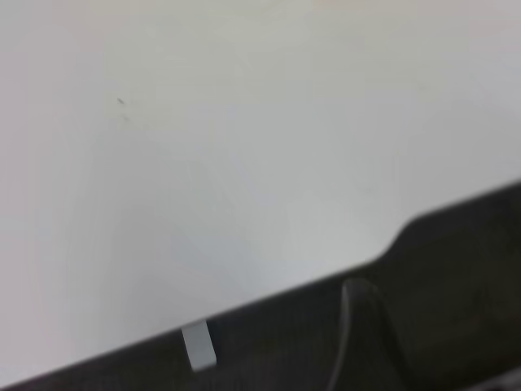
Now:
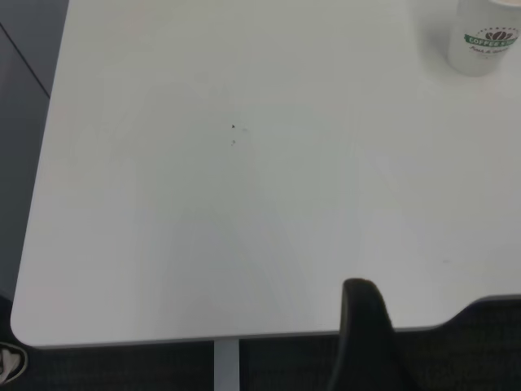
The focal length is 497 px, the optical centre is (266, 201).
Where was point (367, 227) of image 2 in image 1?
[284, 174]
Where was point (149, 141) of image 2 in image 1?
[26, 139]
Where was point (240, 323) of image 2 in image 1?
[181, 308]
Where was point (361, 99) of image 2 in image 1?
[246, 37]
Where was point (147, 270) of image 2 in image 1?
[67, 281]
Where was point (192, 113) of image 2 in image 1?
[66, 96]
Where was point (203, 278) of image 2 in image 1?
[130, 274]
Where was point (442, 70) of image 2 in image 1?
out of view
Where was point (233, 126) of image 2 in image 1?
[116, 100]
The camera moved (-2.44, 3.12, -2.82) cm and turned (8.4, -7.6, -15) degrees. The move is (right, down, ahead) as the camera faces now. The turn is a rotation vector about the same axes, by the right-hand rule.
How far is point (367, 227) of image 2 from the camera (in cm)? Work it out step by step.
Same point in image 1: (284, 174)
Lens distortion: small
Without the rotation = (284, 174) rotated by (-8.4, 7.6, 15) degrees = (347, 261)
Disparity in y = 261 − 227 = 34 px
Pixels from centre = 261 − 201 = 60 px
Depth = (focal length × move down − pixels from centre × move ahead) ÷ disparity = (497 × 3.12 − 60 × (-2.82)) ÷ 34 = (1550.64 − (-169.2)) ÷ 34 = 1719.84 ÷ 34 = 50.6 cm
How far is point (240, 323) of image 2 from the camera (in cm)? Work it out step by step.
Same point in image 1: (181, 308)
Lens distortion: small
Without the rotation = (181, 308) rotated by (-8.4, 7.6, 15) degrees = (210, 366)
Disparity in y = 366 − 323 = 43 px
Pixels from centre = 366 − 201 = 165 px
Depth = (focal length × move down − pixels from centre × move ahead) ÷ disparity = (497 × 3.12 − 165 × (-2.82)) ÷ 43 = (1550.64 − (-465.3)) ÷ 43 = 2015.94 ÷ 43 = 46.9 cm
